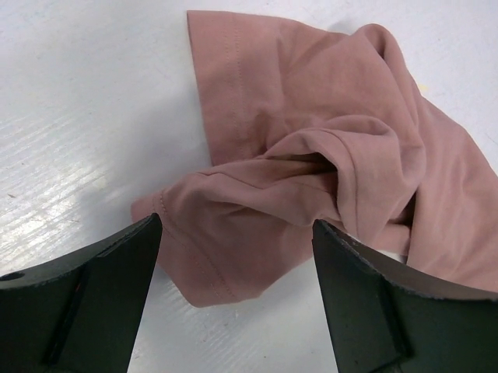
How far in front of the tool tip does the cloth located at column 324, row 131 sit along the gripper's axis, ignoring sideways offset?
Approx. 3 centimetres
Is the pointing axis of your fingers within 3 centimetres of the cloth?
No
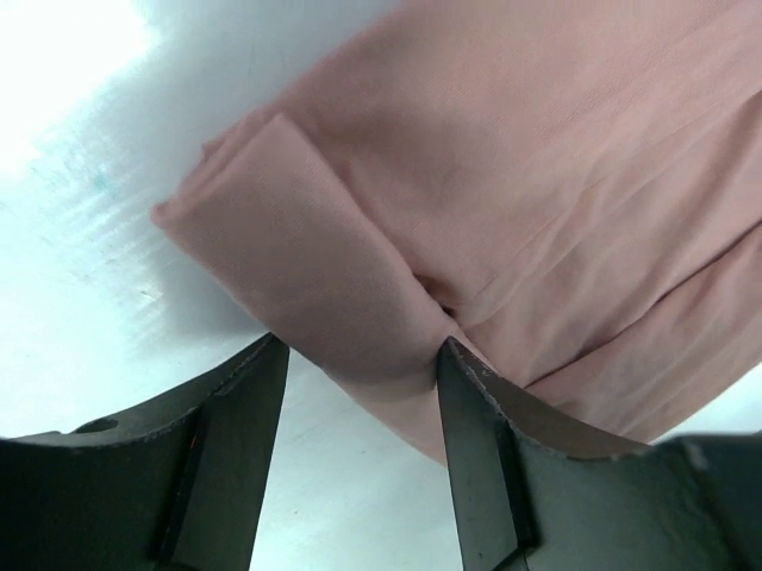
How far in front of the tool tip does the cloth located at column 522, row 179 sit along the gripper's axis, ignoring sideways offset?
Approx. 4 centimetres
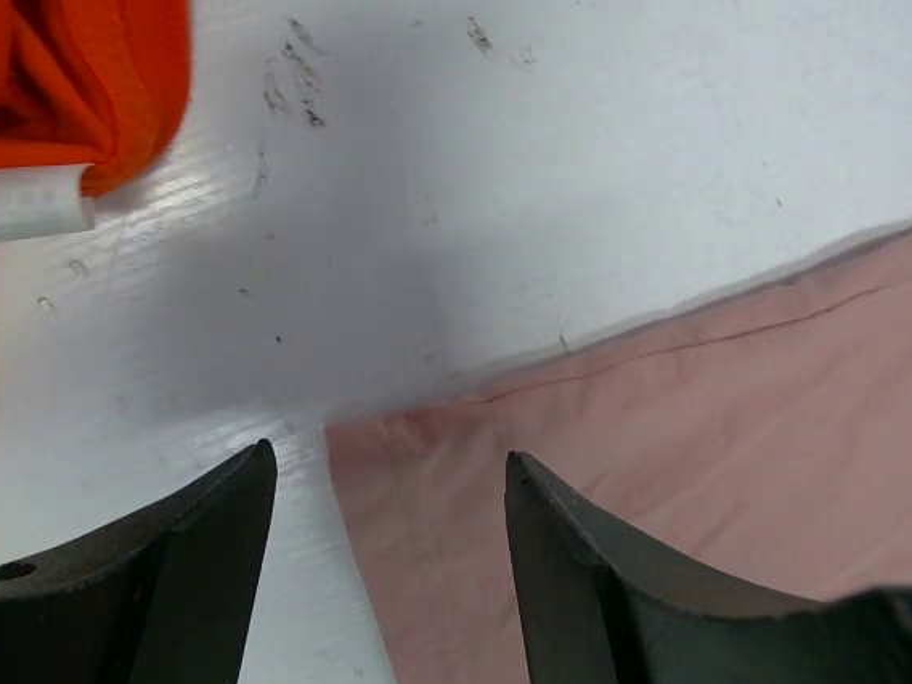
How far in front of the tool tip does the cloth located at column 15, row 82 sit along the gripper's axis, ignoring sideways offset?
Approx. 4 centimetres
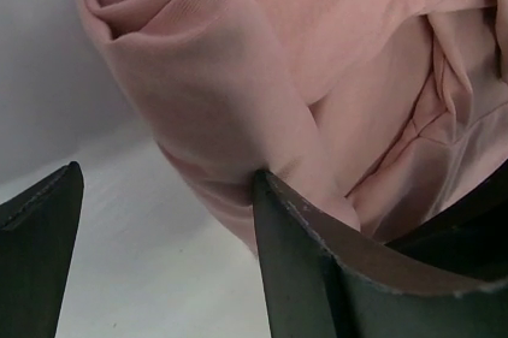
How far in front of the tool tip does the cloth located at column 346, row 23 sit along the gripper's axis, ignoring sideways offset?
Approx. 6 centimetres
